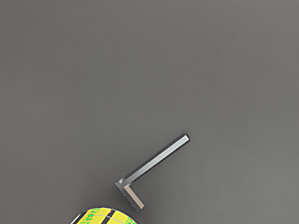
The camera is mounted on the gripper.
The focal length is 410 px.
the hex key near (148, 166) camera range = 32cm.
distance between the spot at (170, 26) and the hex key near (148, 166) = 11cm.
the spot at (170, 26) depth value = 30cm.
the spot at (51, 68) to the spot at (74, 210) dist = 12cm.
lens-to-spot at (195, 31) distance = 30cm.
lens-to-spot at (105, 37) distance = 32cm.
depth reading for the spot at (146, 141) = 33cm.
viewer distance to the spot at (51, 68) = 33cm.
